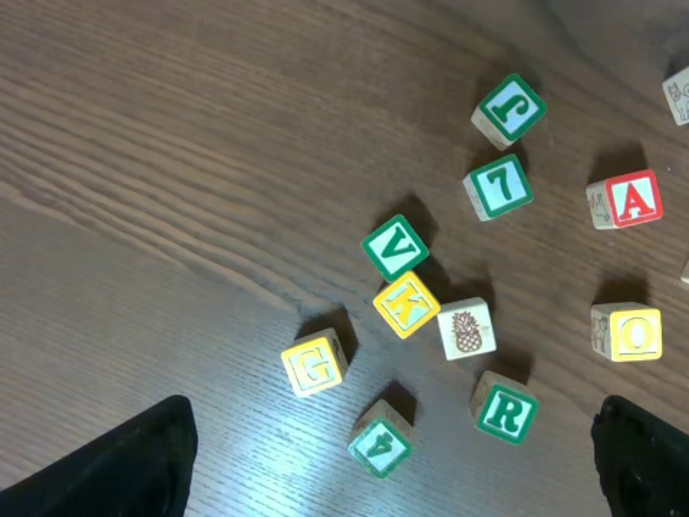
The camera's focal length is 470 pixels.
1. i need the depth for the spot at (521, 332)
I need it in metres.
0.296 m.
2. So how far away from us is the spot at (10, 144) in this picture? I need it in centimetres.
33.6 cm.
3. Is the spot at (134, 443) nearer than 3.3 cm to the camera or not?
No.
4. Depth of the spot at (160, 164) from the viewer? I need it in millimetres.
323 mm.
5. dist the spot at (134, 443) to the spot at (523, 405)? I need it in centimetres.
24.2 cm.
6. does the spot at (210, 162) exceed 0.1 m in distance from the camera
Yes.
